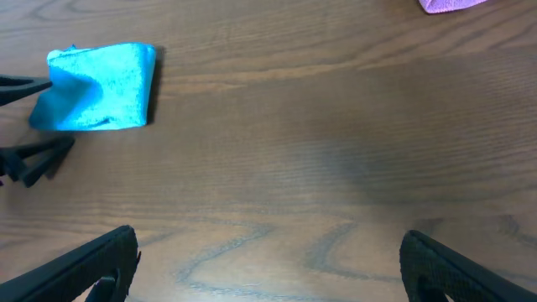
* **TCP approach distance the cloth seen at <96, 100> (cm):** 28.3
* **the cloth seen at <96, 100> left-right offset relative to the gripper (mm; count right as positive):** -230
